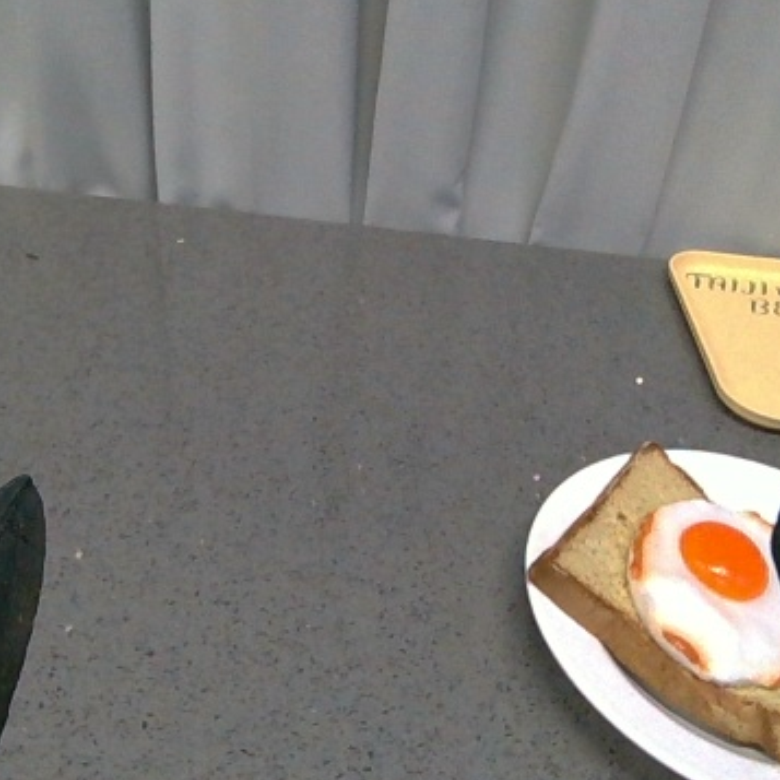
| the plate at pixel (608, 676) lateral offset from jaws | 4.4 in to the right |
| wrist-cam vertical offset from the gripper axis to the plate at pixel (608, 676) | 9.3 in down |
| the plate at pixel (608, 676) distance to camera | 14.5 in |
